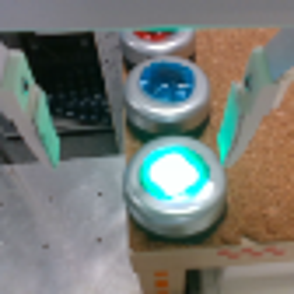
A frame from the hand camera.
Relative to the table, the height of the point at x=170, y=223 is 3 cm.
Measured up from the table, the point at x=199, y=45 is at 0 cm.
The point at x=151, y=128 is 2 cm above the table.
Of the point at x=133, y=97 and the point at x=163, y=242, the point at x=133, y=97 is higher.
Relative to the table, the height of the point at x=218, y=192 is 3 cm.
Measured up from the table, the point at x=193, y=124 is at 2 cm.
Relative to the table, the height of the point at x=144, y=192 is 4 cm.
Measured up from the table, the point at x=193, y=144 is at 3 cm.
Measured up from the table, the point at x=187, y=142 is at 4 cm.
